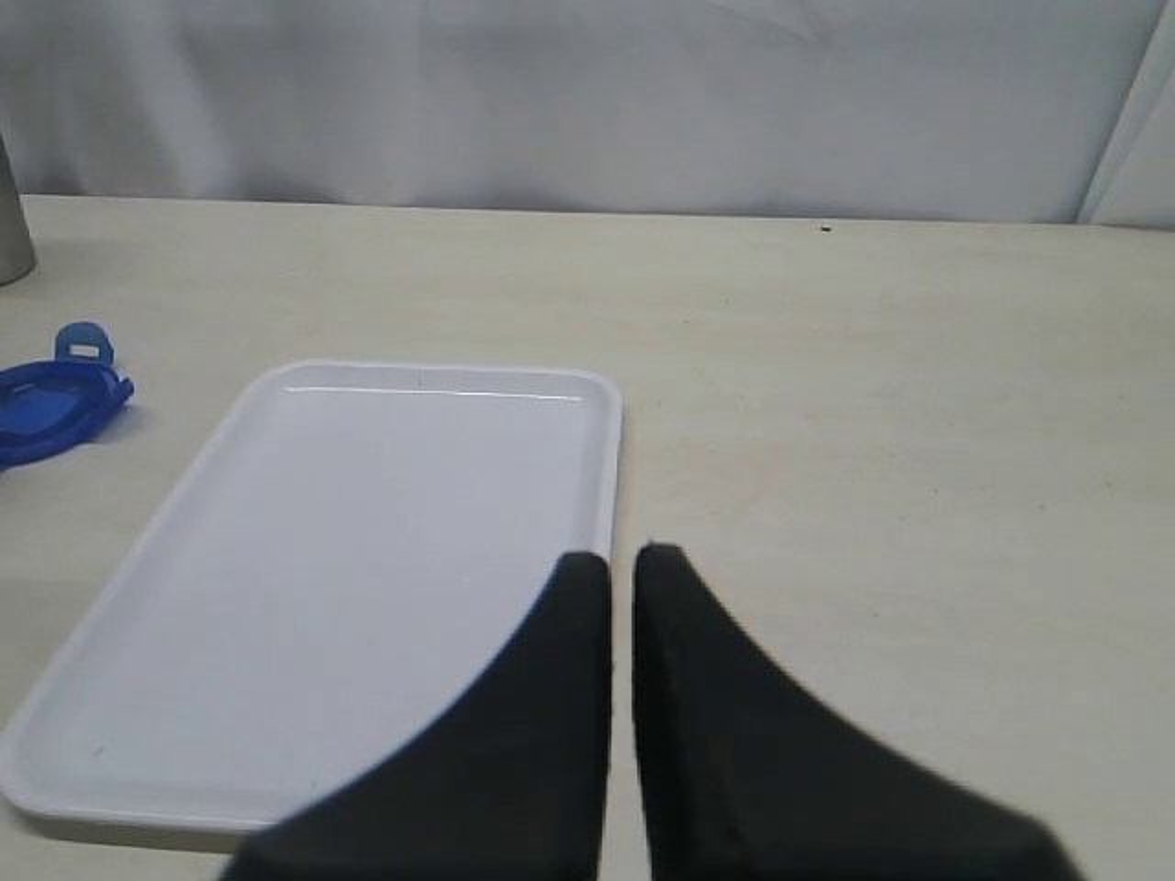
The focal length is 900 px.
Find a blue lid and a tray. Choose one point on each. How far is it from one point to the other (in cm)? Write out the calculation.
Blue lid: at (59, 402), depth ≈ 49.0 cm
Tray: at (369, 524), depth ≈ 41.5 cm
Difference across the image ≈ 19.1 cm
Depth difference = 49.0 - 41.5 = 7.5 cm
Straight-line distance = √(difference across the image² + depth difference²) = √(19.1² + 7.5²) = 20.5 cm
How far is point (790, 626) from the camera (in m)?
0.37
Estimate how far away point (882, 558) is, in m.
0.40
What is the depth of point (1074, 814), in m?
0.30
